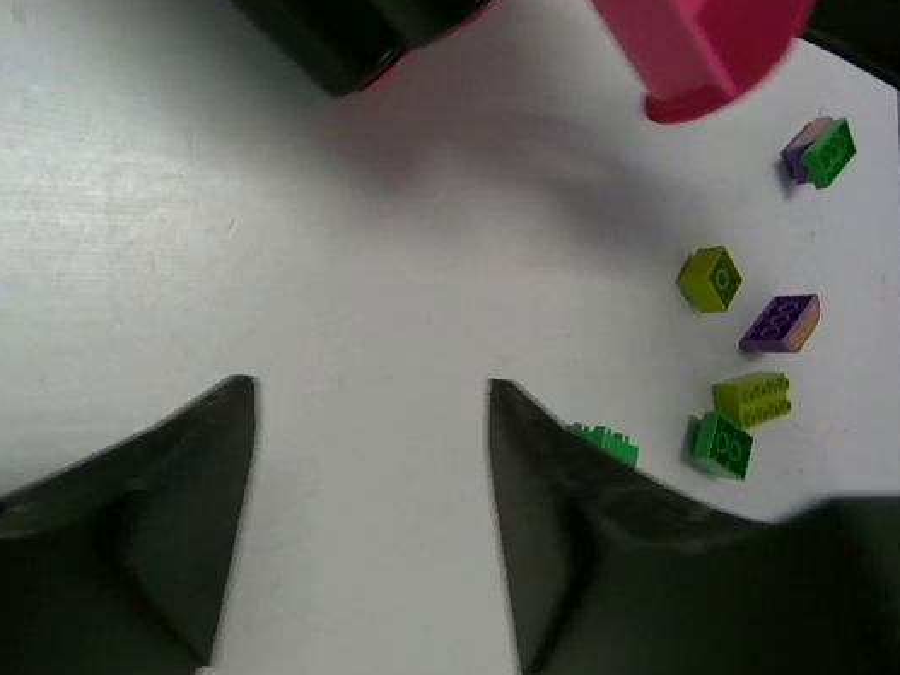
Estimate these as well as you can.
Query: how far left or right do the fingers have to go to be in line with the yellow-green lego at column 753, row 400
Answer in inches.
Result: 10.0 right
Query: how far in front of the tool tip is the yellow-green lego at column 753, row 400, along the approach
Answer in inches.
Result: 6.6
